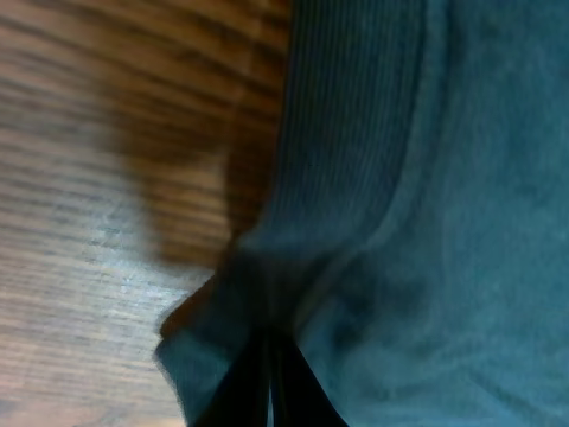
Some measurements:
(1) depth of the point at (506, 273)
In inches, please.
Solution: approximately 3.7 in
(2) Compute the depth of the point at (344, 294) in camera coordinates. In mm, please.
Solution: approximately 95 mm
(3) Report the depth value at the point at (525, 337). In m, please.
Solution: approximately 0.108 m
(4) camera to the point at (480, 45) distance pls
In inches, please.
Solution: approximately 2.6 in
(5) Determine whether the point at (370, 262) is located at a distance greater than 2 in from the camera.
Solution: yes
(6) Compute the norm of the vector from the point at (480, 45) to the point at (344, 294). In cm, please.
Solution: approximately 6.0 cm
